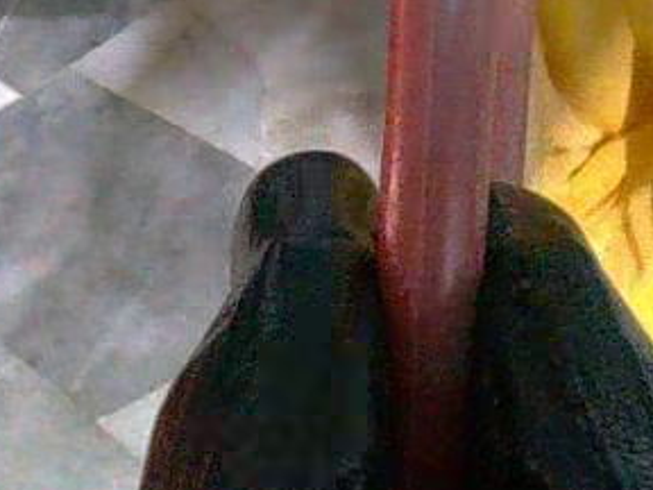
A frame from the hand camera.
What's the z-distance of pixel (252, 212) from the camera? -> 3.4 in
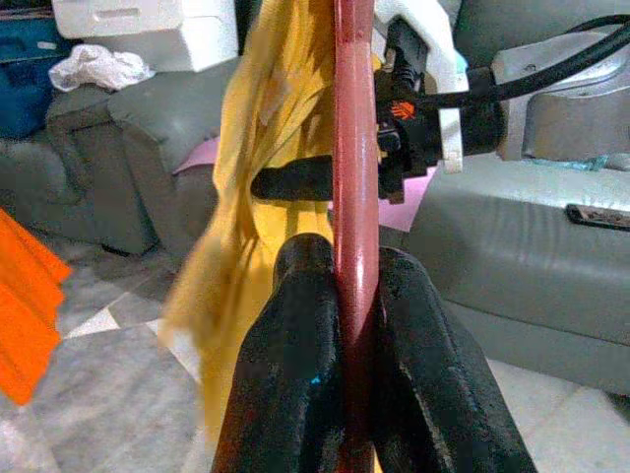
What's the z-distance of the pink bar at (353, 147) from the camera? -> 3.2 in
